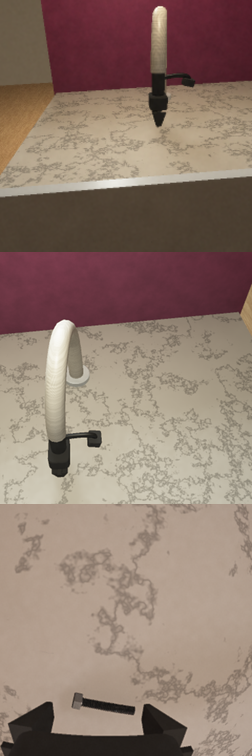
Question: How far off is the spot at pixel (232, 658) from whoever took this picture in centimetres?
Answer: 15.5

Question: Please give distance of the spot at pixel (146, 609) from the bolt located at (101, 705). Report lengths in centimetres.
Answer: 8.0

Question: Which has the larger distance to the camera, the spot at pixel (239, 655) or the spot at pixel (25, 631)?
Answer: spot at pixel (239, 655)

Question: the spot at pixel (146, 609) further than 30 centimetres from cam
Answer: nope

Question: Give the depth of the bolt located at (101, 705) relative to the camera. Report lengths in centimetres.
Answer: 13.4

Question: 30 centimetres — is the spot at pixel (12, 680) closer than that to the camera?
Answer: yep

